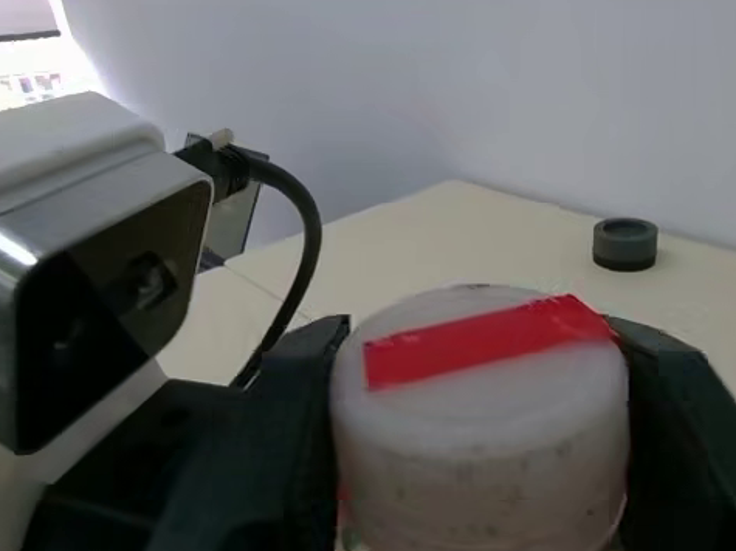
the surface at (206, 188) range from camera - 11.2 cm.
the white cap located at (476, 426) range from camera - 6.9 cm.
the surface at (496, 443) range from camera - 6.8 cm.
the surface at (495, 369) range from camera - 7.7 cm.
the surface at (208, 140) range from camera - 14.1 cm.
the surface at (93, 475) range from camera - 12.1 cm.
